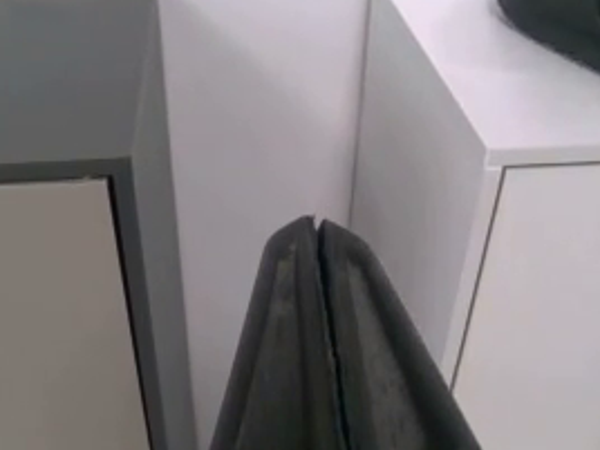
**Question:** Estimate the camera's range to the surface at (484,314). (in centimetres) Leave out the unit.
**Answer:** 46.4

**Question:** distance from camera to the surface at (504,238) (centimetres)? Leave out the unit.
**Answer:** 42.7

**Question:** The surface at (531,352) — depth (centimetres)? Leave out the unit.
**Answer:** 49.0

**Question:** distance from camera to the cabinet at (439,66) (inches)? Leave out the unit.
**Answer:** 18.5

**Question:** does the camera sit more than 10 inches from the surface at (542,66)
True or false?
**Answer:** true

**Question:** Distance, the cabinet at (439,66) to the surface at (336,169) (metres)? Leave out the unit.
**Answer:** 0.265

